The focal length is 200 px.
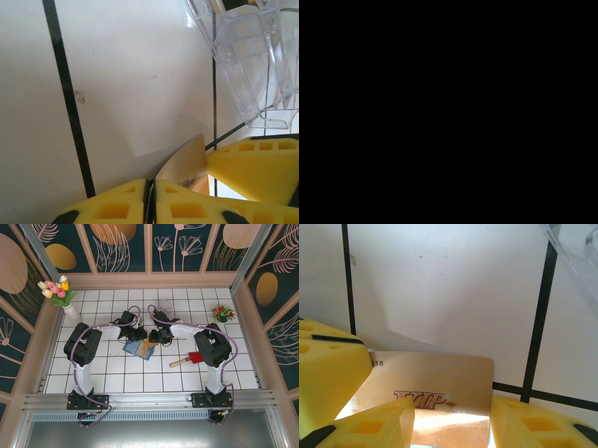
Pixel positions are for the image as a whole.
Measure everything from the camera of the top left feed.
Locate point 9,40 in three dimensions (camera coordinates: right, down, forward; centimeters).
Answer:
(-4.3, -2.2, 6.1)

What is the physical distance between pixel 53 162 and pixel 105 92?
0.034 m

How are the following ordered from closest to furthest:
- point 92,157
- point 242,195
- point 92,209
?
point 92,209 < point 92,157 < point 242,195

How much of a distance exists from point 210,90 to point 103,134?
0.083 m

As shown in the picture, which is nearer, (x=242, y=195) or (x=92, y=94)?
(x=92, y=94)

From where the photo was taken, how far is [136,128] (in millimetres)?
100

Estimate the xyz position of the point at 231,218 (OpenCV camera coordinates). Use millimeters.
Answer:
(24, 32, 59)

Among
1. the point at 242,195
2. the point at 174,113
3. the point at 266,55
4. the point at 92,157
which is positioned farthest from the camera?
the point at 266,55

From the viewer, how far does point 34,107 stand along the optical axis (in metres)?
0.068

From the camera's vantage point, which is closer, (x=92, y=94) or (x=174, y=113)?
(x=92, y=94)

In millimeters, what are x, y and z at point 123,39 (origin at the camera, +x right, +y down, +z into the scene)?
(-11, -31, 88)

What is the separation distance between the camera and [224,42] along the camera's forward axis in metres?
0.138

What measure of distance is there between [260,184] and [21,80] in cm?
14.4

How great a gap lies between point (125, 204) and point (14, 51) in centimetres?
6.1

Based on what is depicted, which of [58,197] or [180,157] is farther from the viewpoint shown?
[180,157]

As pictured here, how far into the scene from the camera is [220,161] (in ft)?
0.458

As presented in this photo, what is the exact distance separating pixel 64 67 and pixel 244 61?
0.463 ft

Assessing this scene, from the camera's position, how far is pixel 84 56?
77mm

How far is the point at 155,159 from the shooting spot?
112 mm

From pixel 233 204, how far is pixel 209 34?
0.097 meters

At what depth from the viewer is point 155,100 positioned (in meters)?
0.105

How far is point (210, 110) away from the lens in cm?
14.1

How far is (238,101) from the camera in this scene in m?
0.166
